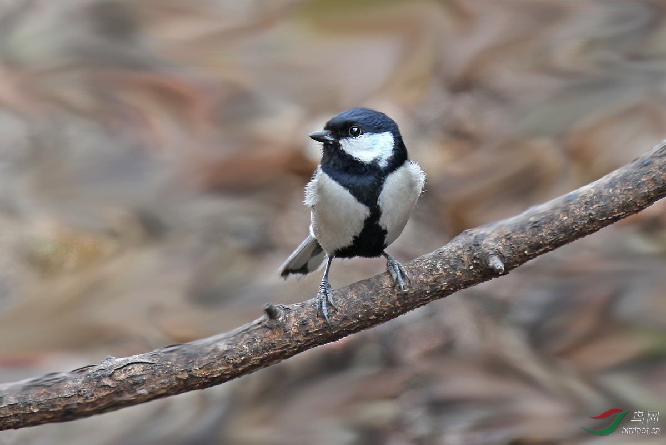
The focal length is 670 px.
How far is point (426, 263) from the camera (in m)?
0.260
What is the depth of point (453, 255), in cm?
25.6
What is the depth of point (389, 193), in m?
0.271
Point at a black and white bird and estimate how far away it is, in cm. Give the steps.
Pixel: (357, 198)
Endpoints: (324, 316), (381, 114)
Span in the image = sqrt((381 - 324)^2 + (316 - 114)^2) = 210 px
True span: about 8.7 cm
Depth = focal length * true span / span in the image = 670 * 8.7 / 210 = 27.8 cm
